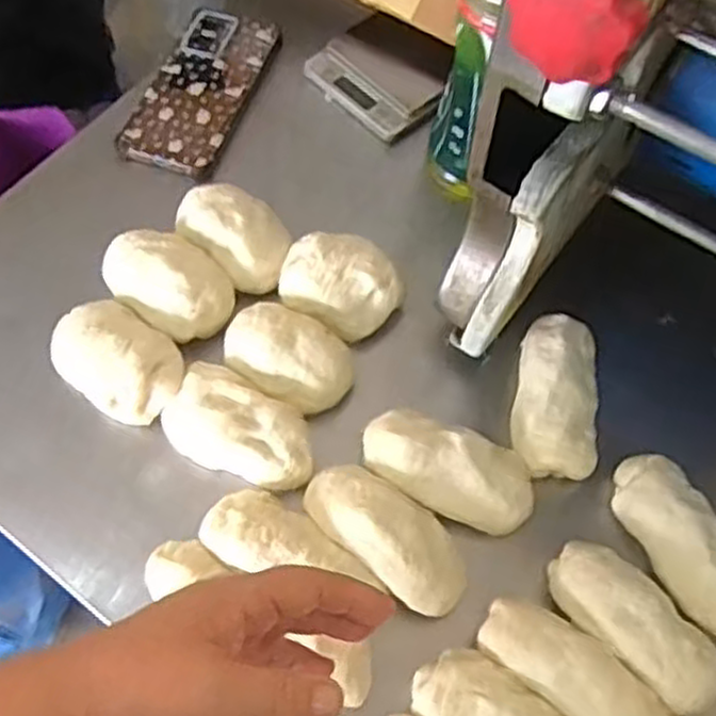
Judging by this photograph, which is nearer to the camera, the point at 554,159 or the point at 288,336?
the point at 554,159

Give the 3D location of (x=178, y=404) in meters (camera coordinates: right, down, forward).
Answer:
(-0.115, 0.030, 0.518)

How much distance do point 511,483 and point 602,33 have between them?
0.938ft

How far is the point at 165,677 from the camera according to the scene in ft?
0.957

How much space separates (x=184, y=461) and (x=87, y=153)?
10.55 inches

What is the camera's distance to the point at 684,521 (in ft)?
1.585

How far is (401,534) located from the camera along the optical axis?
46.5 cm

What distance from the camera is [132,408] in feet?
1.690

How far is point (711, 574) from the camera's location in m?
0.471

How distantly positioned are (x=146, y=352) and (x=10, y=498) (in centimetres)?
12.6

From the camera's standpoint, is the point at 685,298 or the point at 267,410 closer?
the point at 267,410

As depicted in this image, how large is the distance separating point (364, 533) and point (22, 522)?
217mm

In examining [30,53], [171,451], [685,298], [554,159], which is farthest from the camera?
[30,53]

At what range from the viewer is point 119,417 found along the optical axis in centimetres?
51.9

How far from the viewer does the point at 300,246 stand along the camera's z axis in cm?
56.6

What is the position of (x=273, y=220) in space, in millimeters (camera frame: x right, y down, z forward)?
(-60, -97, 581)

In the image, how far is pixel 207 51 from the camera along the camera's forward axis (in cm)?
68.4

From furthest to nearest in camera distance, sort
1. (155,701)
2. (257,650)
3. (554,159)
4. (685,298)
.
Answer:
1. (685,298)
2. (554,159)
3. (257,650)
4. (155,701)

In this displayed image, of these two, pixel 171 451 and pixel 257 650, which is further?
pixel 171 451

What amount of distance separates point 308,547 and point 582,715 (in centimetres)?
17.0

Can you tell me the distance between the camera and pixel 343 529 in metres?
0.468

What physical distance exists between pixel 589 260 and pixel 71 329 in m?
0.363

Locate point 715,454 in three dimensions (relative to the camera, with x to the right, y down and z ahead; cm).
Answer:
(26.3, 7.1, 61.8)
